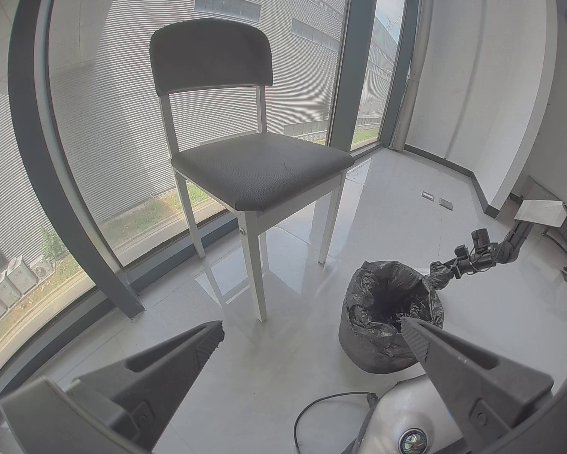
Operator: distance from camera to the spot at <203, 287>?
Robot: About 644 millimetres.
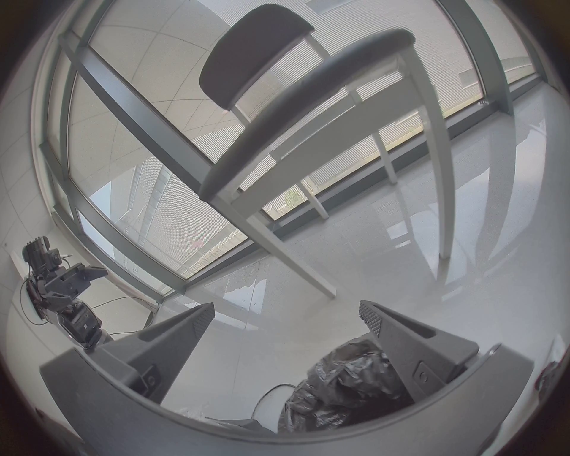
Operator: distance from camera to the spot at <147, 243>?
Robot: About 1125 millimetres.
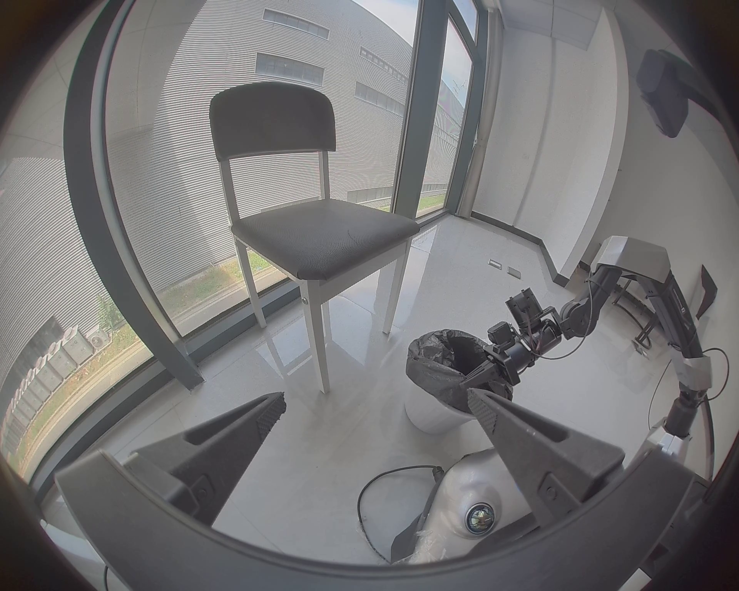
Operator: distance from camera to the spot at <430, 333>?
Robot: About 489 millimetres.
